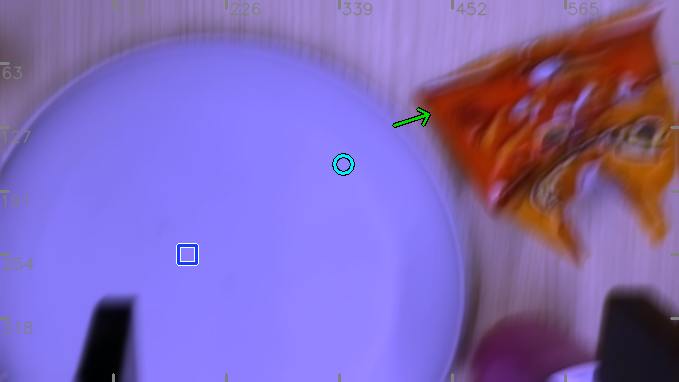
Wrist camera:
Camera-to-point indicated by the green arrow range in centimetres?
46.4cm
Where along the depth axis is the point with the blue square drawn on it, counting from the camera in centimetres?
46.3cm
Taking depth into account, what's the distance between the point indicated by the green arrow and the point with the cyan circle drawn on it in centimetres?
5.1cm
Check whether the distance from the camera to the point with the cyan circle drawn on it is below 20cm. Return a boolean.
false
